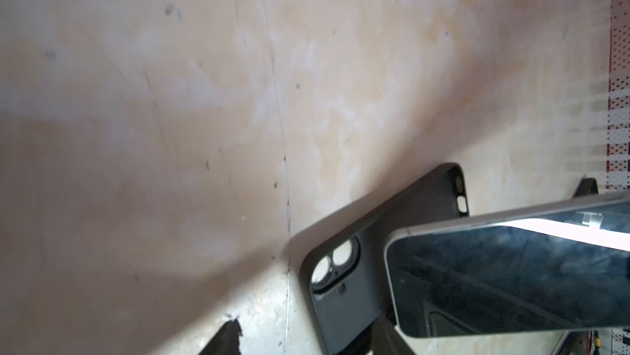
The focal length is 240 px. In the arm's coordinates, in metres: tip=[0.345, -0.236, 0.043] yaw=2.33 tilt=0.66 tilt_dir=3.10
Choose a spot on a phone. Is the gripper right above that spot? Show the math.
Phone: pixel (534, 268)
Going straight down, the gripper lands at: (272, 302)
Offset right in the image ≈ 0.108 m
Offset up in the image ≈ 0.017 m
Image right, in the arm's axes = (cos(yaw), sin(yaw)) = (cos(2.33), sin(2.33)) = (-0.688, 0.725)
Image up, in the arm's axes = (-sin(yaw), cos(yaw)) = (-0.725, -0.688)
Move = offset right × image right + offset up × image up = 0.108 × (-0.688, 0.725) + 0.017 × (-0.725, -0.688) = (-0.087, 0.067) m
Goal = tip + move = (0.345, -0.236) + (-0.087, 0.067) = (0.258, -0.169) m
Distance to move = √((-0.087)² + 0.067²) = 0.110 m
Lined up (within 0.02 m)? 0.110 ≥ 0.02, so no
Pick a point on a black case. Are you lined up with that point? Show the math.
Black case: pixel (345, 306)
Going straight down, the gripper lands at: (272, 302)
Offset right in the image ≈ 0.045 m
Offset up in the image ≈ -0.011 m
Image right, in the arm's axes = (cos(yaw), sin(yaw)) = (cos(2.33), sin(2.33)) = (-0.688, 0.725)
Image up, in the arm's axes = (-sin(yaw), cos(yaw)) = (-0.725, -0.688)
Move = offset right × image right + offset up × image up = 0.045 × (-0.688, 0.725) + (-0.011) × (-0.725, -0.688) = (-0.023, 0.040) m
Goal = tip + move = (0.345, -0.236) + (-0.023, 0.040) = (0.322, -0.196) m
Distance to move = √((-0.023)² + 0.040²) = 0.046 m
Lined up (within 0.02 m)? 0.046 ≥ 0.02, so no
